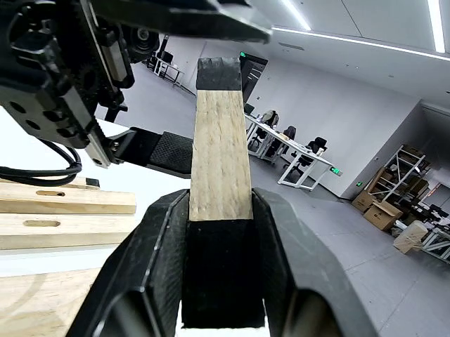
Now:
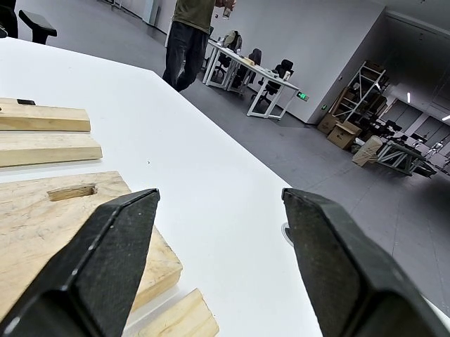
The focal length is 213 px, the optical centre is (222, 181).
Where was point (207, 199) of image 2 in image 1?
hidden
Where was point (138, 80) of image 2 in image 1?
hidden
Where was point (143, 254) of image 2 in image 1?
on the gripper
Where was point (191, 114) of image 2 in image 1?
hidden
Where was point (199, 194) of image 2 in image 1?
hidden
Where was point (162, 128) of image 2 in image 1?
hidden
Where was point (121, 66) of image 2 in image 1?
hidden
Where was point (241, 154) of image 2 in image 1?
hidden
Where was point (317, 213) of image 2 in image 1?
on the gripper
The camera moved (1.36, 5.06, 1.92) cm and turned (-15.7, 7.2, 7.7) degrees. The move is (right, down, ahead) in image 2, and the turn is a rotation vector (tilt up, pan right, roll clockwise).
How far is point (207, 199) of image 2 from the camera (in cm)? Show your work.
Match in image 1: hidden, so can't triangulate
Depth by eye ≈ 31.1 cm
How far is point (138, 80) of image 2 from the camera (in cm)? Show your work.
Match in image 1: hidden, so can't triangulate
Depth by eye ≈ 58.8 cm
